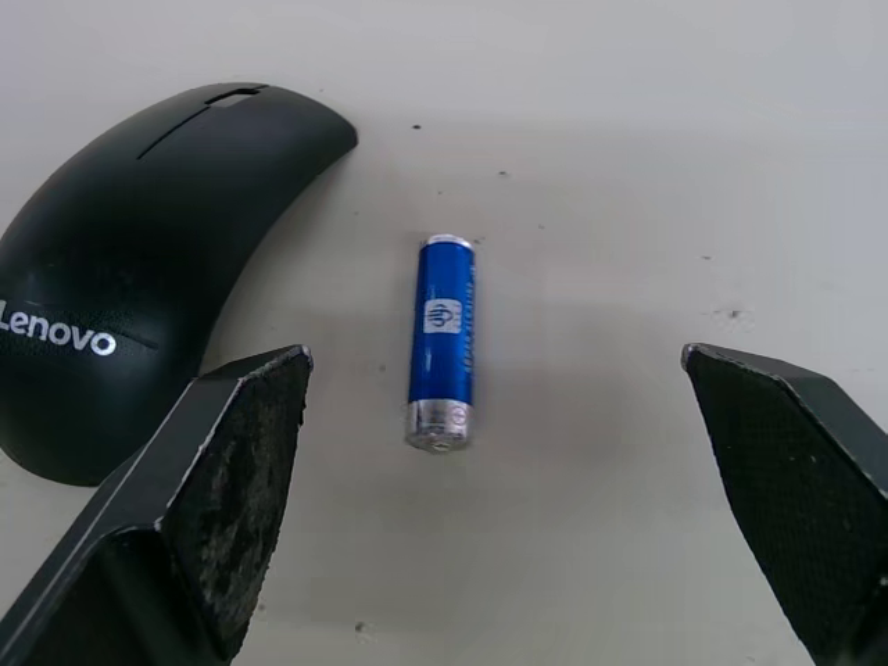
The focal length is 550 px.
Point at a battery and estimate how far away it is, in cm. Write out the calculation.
Location: (444, 342)
Edge pixels: (412, 341), (473, 345)
Size in pixels = √((473 - 412)² + (345 - 341)²) = 61 px
Real size ≈ 1.4 cm
Depth = focal length · real size / size in pixels = 550 · 1.4 / 61 = 12.6 cm
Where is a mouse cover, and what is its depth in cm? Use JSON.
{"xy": [132, 264], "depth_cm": 11.1}
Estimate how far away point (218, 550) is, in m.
0.062
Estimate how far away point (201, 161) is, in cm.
12.4
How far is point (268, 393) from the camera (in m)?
0.080
